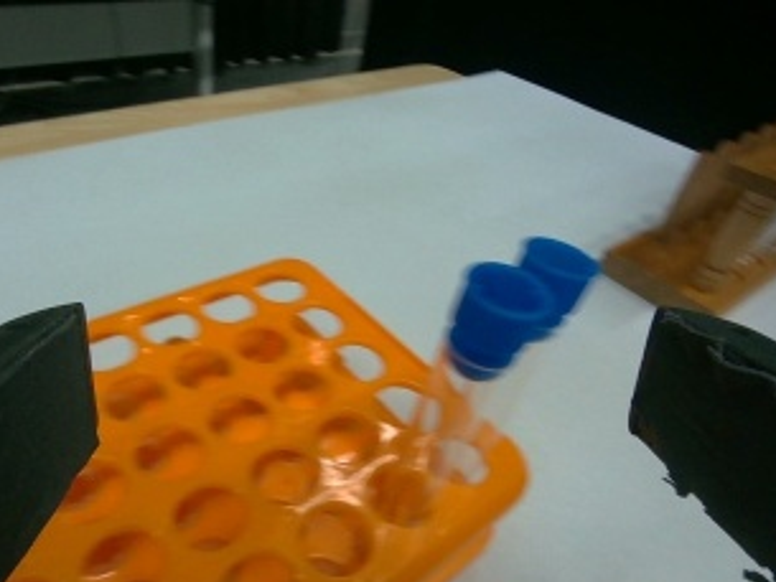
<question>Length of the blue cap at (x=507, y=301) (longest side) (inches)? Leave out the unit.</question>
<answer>1</answer>
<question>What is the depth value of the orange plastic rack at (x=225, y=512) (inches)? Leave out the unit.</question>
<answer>6</answer>
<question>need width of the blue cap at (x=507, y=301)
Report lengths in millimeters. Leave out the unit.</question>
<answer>15</answer>
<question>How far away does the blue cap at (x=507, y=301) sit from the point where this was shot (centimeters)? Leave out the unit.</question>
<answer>10</answer>
